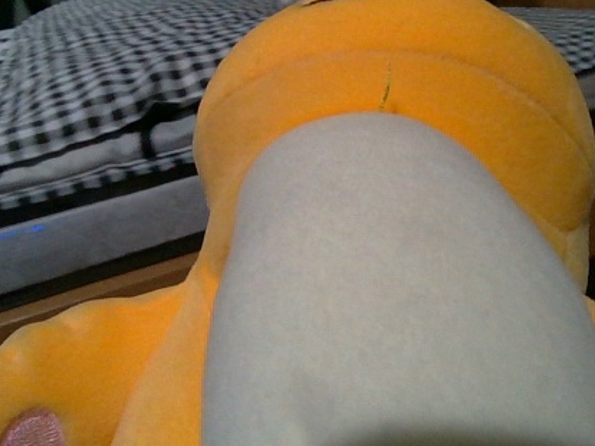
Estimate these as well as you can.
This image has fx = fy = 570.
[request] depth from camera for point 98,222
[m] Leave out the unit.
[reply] 0.461
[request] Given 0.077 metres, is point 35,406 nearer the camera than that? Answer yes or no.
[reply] No
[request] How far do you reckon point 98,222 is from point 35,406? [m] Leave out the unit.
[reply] 0.366
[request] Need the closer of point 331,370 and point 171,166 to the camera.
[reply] point 331,370
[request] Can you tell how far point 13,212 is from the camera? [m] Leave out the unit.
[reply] 0.467
